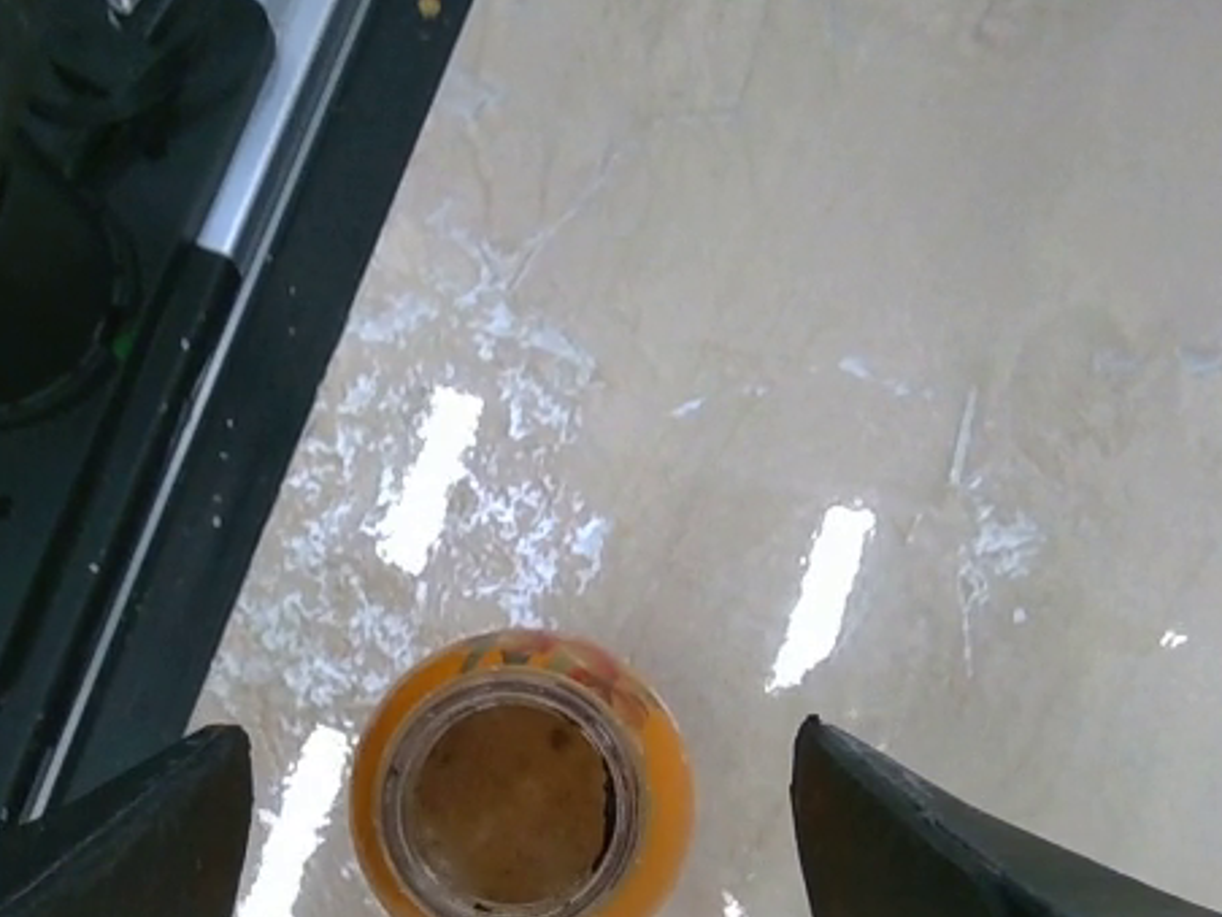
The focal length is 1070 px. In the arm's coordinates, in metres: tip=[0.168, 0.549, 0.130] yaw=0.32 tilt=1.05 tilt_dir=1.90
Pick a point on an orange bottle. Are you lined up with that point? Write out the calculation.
Orange bottle: at (520, 799)
Spot straight below the gripper: (518, 750)
Error right in the image: about 0.001 m
Error up in the image: about -0.008 m
Image right, in the arm's axes = (cos(yaw), sin(yaw)) = (cos(0.32), sin(0.32)) = (0.949, 0.315)
Image up, in the arm's axes = (-sin(yaw), cos(yaw)) = (-0.315, 0.949)
Move = error right * image right + error up * image up = 0.001 * (0.949, 0.315) + (-0.008) * (-0.315, 0.949) = (0.003, -0.007) m
New position = tip + move = (0.168, 0.549) + (0.003, -0.007) = (0.171, 0.542) m
Length of the move = sqrt(0.003^2 + (-0.007)^2) = 0.008 m
Lined up (within 0.02 m)? 0.008 < 0.02, so yes
